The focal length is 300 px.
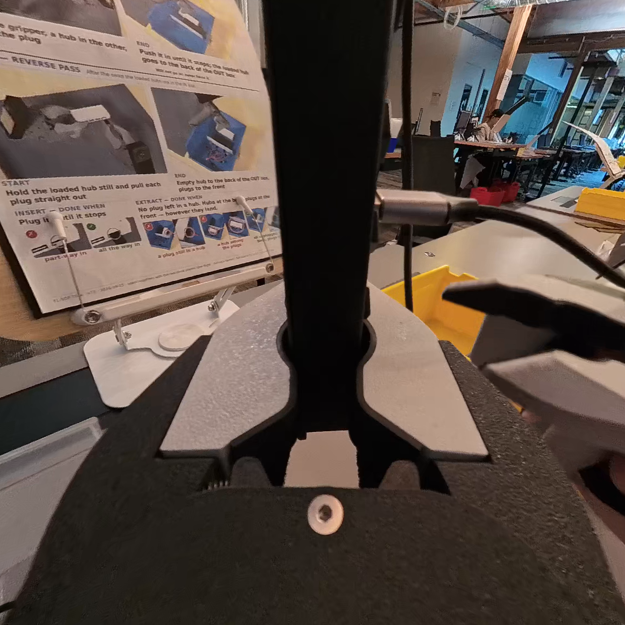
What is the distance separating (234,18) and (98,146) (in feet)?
0.78

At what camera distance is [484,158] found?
415.4 centimetres

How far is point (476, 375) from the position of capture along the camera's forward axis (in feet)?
0.26

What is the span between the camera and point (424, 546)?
46 mm

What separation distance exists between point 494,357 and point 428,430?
11.5 centimetres

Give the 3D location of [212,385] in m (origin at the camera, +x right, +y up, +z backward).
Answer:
(-0.025, -0.019, -0.079)

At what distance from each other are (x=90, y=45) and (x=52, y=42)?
27mm

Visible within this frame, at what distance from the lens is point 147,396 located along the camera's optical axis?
76 mm

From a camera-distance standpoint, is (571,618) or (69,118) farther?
(69,118)

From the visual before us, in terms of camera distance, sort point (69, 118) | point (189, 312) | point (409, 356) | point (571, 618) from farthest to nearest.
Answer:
point (189, 312) > point (69, 118) > point (409, 356) > point (571, 618)

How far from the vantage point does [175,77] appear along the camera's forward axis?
1.025 ft

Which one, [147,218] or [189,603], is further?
[147,218]

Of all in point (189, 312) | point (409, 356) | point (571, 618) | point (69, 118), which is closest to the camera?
point (571, 618)

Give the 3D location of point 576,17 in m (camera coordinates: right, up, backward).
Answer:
(3.843, 4.287, -3.995)

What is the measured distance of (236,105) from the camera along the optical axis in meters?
0.35

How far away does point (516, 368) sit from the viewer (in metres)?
0.09

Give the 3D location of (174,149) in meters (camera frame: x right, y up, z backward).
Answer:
(-0.144, 0.173, -0.320)

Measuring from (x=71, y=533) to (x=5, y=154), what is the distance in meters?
0.32

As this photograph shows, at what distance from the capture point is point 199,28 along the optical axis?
329 millimetres

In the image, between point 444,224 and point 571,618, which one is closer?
point 571,618

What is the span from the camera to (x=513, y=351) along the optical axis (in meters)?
0.15

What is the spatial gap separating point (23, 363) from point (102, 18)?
0.41 m

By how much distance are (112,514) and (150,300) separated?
28.4cm
